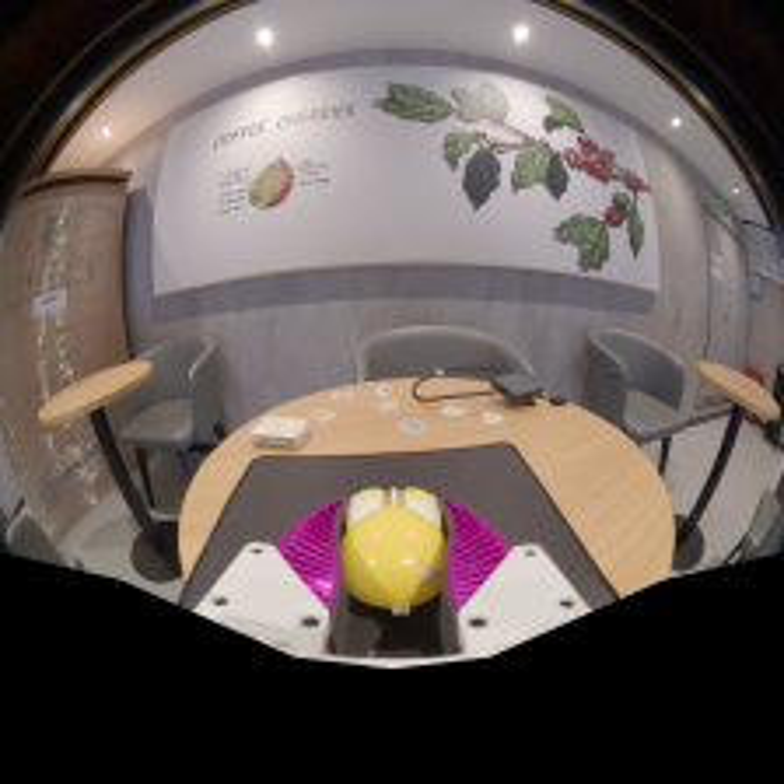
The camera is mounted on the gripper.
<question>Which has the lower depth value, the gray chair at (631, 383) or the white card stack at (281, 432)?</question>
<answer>the white card stack</answer>
